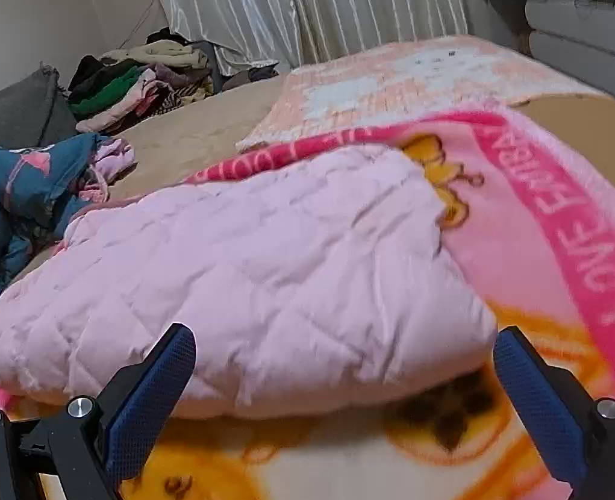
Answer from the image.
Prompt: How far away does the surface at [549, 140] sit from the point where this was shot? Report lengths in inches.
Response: 16.4

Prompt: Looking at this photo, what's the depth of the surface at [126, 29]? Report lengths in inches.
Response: 89.8

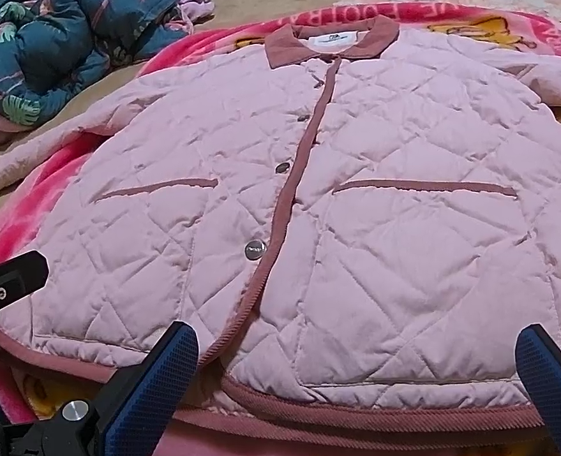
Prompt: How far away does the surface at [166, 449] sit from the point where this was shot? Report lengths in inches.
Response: 9.1

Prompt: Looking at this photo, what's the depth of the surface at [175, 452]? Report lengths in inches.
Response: 9.0

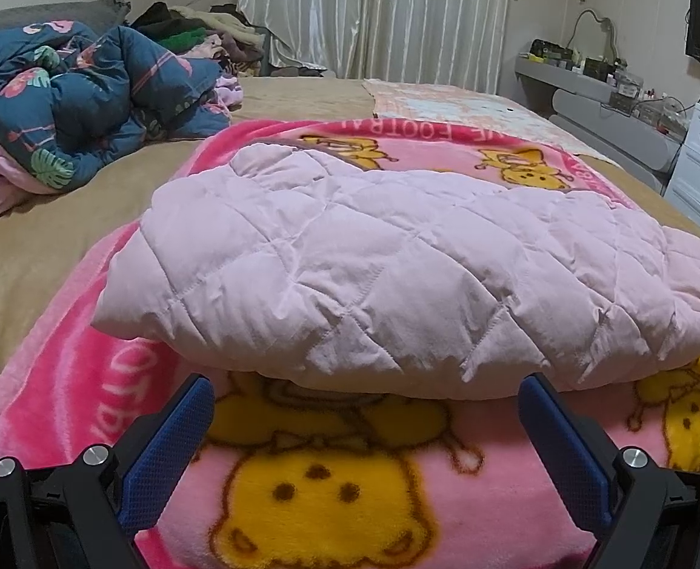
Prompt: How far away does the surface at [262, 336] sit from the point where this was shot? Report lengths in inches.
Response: 8.2

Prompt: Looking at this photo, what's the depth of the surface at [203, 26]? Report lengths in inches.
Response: 69.5

